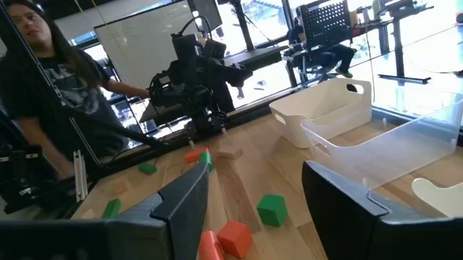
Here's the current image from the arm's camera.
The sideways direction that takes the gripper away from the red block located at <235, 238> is right.
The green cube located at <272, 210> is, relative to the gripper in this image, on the right.
